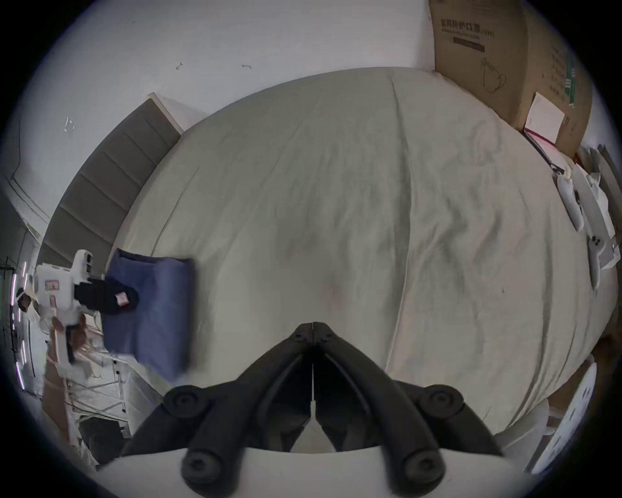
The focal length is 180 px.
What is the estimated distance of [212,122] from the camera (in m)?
0.63

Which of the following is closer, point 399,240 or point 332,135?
point 399,240

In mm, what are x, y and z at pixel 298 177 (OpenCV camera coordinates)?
(-19, -110, 268)

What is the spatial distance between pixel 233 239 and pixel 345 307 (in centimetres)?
17.9

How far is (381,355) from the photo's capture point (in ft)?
0.47

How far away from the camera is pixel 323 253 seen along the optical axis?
0.20 metres

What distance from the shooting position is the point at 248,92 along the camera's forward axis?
2.293 feet

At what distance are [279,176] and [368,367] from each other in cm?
28.6

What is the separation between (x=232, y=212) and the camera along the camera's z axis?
0.902 feet

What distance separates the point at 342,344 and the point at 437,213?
193mm

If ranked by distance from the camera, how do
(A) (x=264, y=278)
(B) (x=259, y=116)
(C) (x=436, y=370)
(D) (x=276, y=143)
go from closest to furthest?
(C) (x=436, y=370) → (A) (x=264, y=278) → (D) (x=276, y=143) → (B) (x=259, y=116)

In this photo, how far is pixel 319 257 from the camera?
201mm

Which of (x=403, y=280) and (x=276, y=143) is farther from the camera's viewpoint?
(x=276, y=143)

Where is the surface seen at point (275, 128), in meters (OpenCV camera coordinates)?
(-0.085, -0.291, 0.377)

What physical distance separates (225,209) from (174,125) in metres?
1.11

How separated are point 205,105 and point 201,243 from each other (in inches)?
40.52

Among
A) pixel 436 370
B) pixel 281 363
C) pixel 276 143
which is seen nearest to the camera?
pixel 281 363

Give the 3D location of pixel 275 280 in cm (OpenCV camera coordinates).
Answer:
(-4.0, 3.6, 20.4)

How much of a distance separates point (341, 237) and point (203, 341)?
220 millimetres

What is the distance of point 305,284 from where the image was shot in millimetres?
193

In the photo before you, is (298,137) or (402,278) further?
(298,137)

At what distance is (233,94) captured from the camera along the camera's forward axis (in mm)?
699

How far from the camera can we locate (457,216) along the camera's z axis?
175 mm
